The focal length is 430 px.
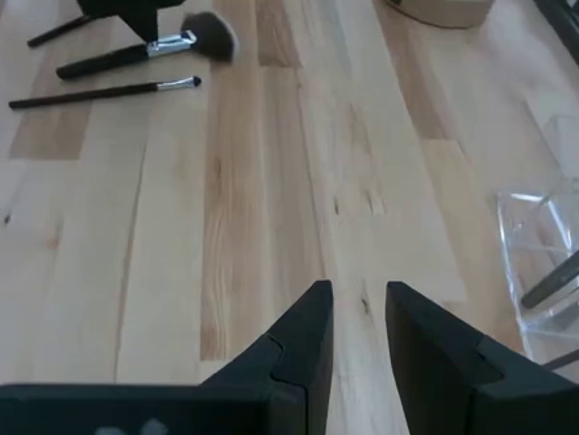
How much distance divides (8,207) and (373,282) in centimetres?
23.9

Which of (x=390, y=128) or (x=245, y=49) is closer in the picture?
(x=390, y=128)

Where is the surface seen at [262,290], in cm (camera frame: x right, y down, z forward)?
(-1.6, 4.6, 26.9)

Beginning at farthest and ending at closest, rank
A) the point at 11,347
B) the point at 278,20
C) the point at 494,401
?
the point at 278,20 > the point at 11,347 > the point at 494,401

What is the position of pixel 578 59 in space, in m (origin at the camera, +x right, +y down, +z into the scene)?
(0.323, -0.176, 0.456)

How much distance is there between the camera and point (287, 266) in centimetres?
27.9

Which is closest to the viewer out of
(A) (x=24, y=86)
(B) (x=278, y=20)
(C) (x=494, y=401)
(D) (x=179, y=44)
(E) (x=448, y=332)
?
(C) (x=494, y=401)

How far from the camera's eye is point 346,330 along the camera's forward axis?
10.21 inches

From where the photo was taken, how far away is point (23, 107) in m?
0.33

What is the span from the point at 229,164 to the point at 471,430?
28.2 centimetres

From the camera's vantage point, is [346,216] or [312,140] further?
[312,140]

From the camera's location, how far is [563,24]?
48.1 centimetres

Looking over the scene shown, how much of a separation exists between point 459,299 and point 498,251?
0.183 feet

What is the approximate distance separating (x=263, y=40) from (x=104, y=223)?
0.23 metres

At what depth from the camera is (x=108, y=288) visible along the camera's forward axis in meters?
0.26

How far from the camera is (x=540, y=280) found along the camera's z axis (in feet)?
0.96

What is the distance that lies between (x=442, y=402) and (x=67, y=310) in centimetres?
23.7

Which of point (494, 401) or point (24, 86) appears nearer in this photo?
point (494, 401)

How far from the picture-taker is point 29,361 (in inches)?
9.14

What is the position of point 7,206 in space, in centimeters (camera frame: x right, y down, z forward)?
(-17.9, -0.7, 28.3)

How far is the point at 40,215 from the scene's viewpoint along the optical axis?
28.1 cm

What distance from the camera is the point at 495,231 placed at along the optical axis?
1.029ft

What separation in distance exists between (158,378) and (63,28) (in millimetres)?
317
